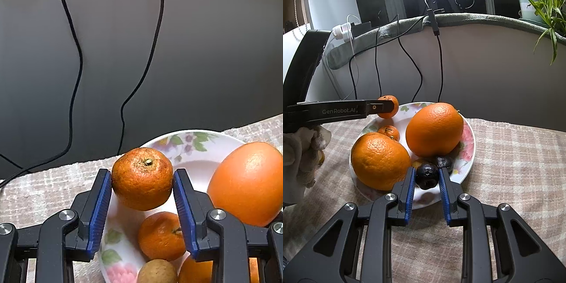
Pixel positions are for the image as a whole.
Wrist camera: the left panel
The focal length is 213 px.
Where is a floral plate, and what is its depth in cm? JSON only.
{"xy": [119, 267], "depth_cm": 11.1}
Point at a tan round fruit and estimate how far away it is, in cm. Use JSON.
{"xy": [157, 279], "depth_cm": 9.9}
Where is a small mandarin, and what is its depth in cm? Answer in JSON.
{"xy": [142, 179], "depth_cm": 11.0}
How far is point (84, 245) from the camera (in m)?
0.07
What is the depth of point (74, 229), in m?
0.07
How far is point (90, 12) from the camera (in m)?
0.21
